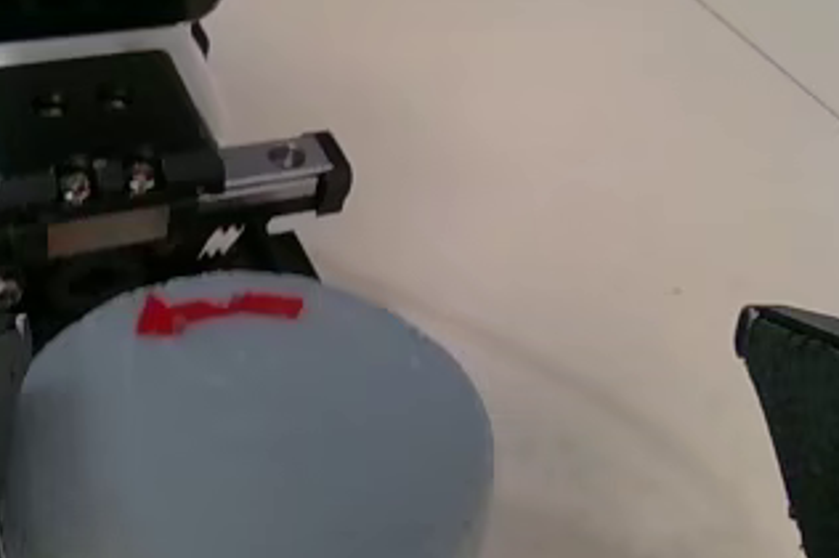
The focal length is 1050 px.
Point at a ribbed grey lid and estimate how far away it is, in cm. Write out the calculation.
Position in the image: (250, 492)
Endpoints: (12, 466), (486, 495)
Span in the image = √((486 − 12)² + (495 − 466)²) = 475 px
True span ≈ 4.3 cm
Distance = focal length × true span / span in the image = 1050 × 4.3 / 475 = 9.5 cm
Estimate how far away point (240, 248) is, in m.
0.170
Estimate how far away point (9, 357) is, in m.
0.099
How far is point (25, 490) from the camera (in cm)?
9.4
